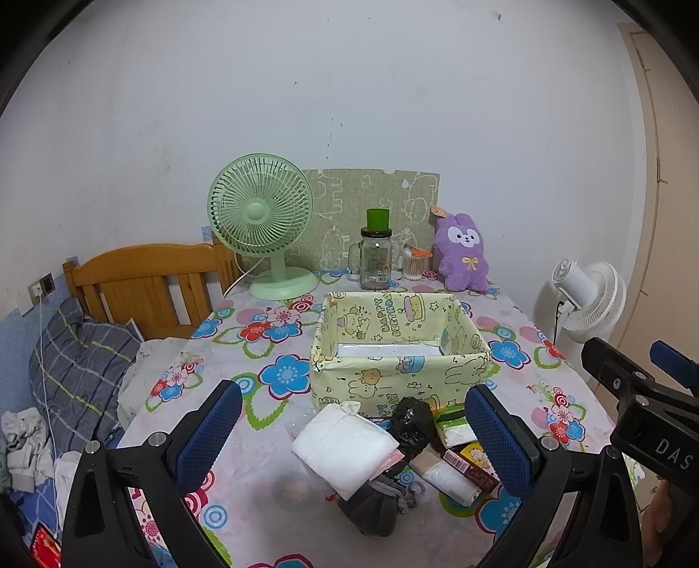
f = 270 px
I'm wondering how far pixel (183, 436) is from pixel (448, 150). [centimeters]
Looks like 78.5 centimeters.
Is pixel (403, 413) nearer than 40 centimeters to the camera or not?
yes
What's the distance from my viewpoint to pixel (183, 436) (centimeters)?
Estimated at 6.4 centimeters.
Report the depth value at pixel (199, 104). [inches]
20.1 inches, roughly.
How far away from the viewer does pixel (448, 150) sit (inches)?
Estimated at 24.1 inches.
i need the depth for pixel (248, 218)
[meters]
About 0.466 meters.
